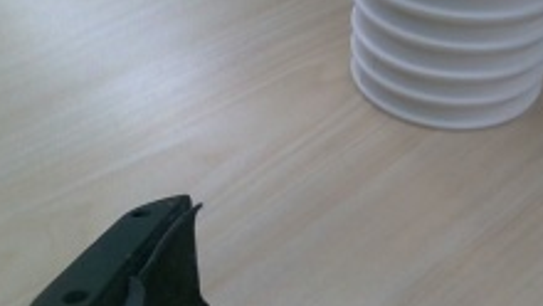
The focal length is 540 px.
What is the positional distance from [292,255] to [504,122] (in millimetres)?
110

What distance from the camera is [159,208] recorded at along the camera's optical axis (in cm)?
9.3

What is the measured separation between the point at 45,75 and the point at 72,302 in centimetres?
22.4

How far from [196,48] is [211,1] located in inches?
1.82

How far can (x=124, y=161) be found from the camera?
22.3cm

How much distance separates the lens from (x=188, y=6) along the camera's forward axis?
0.309 m

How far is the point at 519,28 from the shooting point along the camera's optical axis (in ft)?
0.622

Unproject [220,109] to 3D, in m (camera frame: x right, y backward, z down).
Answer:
(-0.021, -0.242, -0.019)

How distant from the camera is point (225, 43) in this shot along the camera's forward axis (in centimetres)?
27.9

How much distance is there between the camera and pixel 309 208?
196 millimetres

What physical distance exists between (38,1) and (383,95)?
0.211m

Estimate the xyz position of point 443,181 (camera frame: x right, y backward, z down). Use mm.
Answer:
(66, -200, 11)

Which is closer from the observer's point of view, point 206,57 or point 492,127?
point 492,127

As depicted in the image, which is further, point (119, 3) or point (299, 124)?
point (119, 3)

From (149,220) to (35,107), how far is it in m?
0.187

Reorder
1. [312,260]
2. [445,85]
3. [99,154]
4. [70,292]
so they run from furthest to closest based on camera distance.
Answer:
[99,154], [445,85], [312,260], [70,292]

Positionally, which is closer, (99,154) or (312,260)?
(312,260)

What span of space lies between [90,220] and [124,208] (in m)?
0.013

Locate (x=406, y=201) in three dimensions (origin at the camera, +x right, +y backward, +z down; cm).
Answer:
(5.0, -19.4, 1.8)

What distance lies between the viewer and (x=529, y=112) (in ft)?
0.733

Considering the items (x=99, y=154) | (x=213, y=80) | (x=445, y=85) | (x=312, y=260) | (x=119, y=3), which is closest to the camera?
(x=312, y=260)

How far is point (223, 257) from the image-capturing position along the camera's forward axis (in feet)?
0.604

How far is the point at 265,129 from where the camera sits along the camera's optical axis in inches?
9.03
